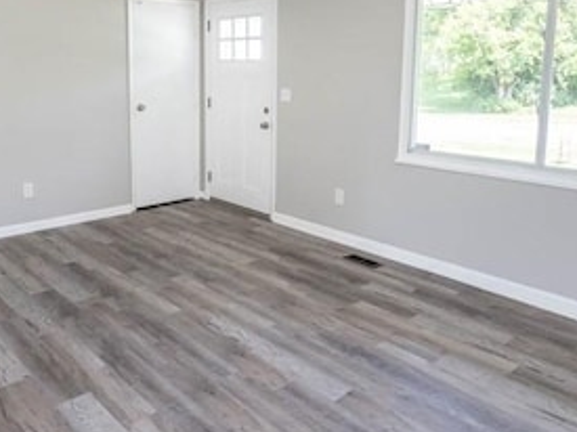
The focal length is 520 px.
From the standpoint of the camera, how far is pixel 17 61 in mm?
3998

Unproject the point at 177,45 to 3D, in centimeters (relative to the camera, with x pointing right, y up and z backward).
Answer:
(-115, 177, -507)

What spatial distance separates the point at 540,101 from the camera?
3250mm

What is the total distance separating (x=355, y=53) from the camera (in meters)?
4.01

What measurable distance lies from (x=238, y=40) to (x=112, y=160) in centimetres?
170

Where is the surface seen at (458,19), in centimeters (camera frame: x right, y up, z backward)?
(114, 135, -348)

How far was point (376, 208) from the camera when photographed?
163 inches

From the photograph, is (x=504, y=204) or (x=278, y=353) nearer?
(x=278, y=353)

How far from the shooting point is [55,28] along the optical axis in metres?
4.16

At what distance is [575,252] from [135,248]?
301 centimetres

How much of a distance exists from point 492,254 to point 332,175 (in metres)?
1.38

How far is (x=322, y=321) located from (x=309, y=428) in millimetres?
898

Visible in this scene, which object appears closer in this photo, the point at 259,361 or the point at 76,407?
the point at 76,407

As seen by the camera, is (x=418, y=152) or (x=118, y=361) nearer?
(x=118, y=361)

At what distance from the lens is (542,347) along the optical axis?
3003 millimetres

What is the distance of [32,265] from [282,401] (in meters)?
2.25

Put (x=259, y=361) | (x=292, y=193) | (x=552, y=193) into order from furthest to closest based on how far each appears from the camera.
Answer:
(x=292, y=193), (x=552, y=193), (x=259, y=361)

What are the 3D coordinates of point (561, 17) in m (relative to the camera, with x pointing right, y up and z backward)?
(1.59, 1.19, -3.07)

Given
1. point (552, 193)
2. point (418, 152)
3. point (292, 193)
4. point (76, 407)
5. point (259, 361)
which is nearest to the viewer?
point (76, 407)

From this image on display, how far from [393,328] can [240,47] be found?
3.10 meters

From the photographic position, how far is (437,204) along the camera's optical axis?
378 centimetres

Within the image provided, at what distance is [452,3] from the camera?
11.4ft

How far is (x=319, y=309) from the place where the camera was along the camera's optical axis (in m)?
3.30
